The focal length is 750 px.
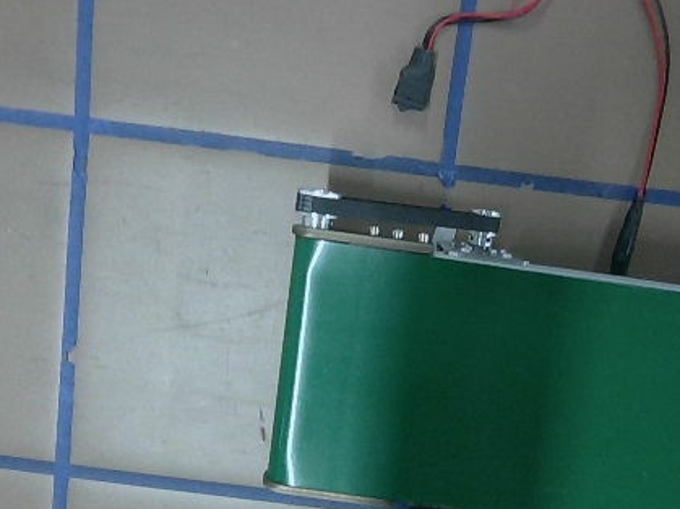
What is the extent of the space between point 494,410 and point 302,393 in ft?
0.371

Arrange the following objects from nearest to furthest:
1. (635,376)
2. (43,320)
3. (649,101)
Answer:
(635,376) < (649,101) < (43,320)

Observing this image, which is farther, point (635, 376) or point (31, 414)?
point (31, 414)

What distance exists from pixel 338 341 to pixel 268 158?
137 millimetres

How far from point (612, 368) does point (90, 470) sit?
36.0 cm

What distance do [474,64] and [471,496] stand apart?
10.60 inches

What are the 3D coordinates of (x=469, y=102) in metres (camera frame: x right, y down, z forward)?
(0.083, -0.097, 0.486)

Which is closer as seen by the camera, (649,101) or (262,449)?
(649,101)

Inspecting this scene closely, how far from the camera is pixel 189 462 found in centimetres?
52.6

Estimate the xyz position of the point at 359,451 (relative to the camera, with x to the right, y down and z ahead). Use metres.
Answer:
(0.012, 0.117, 0.440)

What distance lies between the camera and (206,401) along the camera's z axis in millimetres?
519

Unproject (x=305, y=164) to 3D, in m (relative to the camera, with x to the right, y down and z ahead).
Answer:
(-0.022, -0.058, 0.495)

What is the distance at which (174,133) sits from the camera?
49.7cm

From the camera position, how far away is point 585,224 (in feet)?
1.613

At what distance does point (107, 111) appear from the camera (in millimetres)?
497

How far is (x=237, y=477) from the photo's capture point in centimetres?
52.5

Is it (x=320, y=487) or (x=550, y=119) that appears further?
(x=550, y=119)

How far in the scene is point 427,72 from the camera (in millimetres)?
474

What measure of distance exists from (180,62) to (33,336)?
0.690 feet

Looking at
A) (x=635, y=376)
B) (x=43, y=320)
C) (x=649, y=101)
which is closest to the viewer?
(x=635, y=376)

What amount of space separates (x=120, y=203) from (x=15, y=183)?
7.0cm

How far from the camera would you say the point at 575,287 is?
426mm

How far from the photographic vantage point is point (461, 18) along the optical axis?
0.478 m
